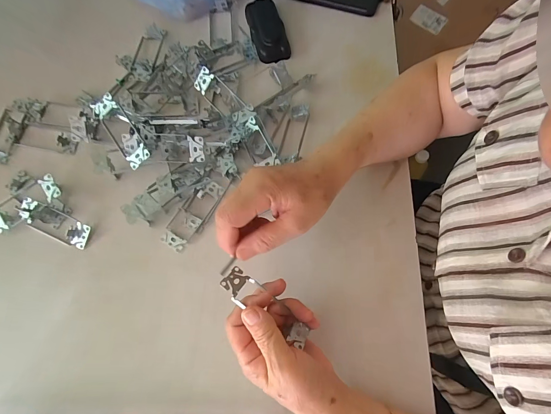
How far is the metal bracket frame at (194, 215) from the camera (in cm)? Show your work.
Edge pixels: (219, 182), (169, 247)
Actual size ≈ 11.0 cm
Size in pixels = √((219 - 169)² + (247 - 182)²) = 82 px
Focal length ≈ 290 px
Depth = focal length · actual size / size in pixels = 290 · 11.0 / 82 = 38.9 cm
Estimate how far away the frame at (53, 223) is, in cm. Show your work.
Edge pixels: (16, 204), (91, 238)
Actual size ≈ 10.9 cm
Size in pixels = √((91 - 16)² + (238 - 204)²) = 82 px
Depth = focal length · actual size / size in pixels = 290 · 10.9 / 82 = 38.5 cm
